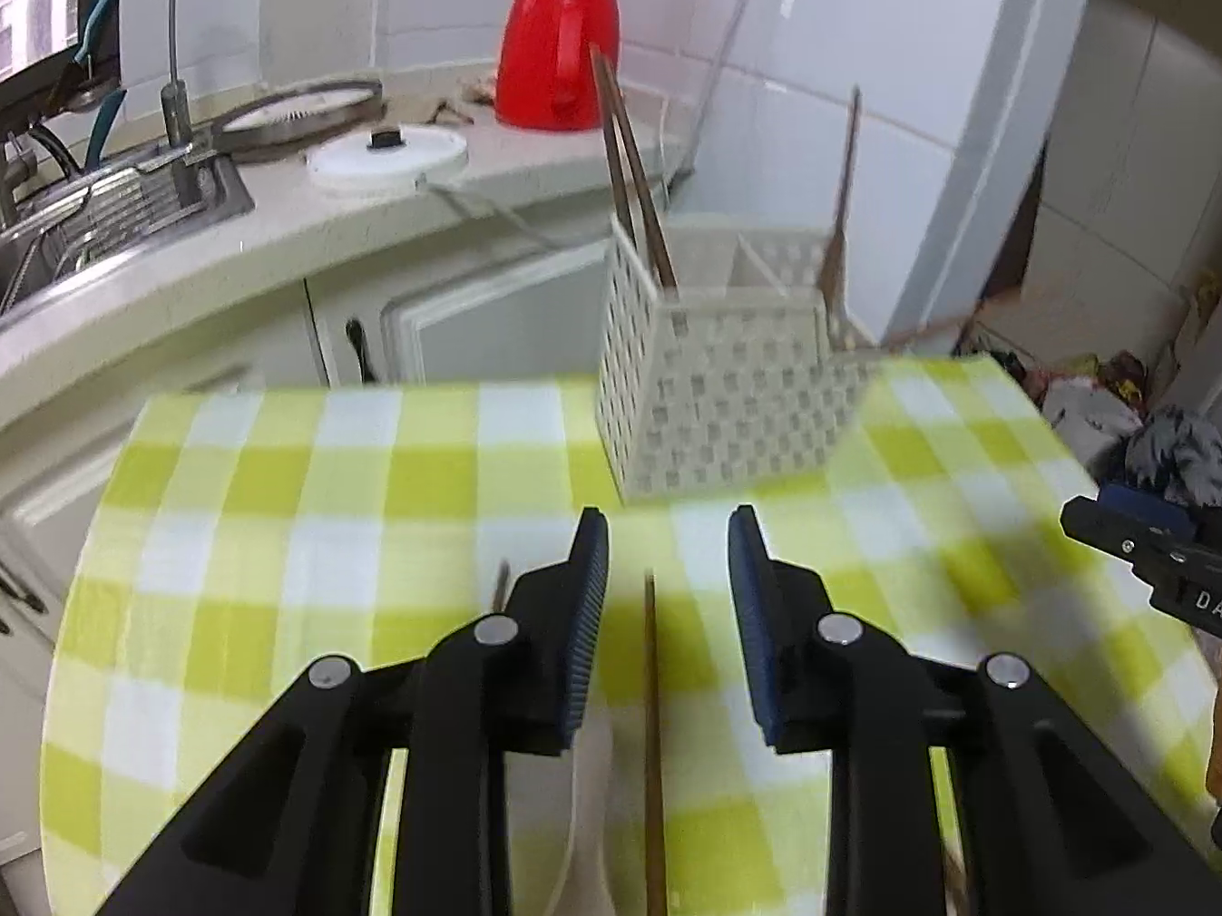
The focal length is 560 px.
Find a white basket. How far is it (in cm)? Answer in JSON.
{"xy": [728, 378], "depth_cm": 27.2}
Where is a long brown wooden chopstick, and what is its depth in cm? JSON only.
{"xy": [598, 59], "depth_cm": 24.9}
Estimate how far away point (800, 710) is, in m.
0.066
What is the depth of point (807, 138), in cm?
53.2
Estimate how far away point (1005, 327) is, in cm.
203.6
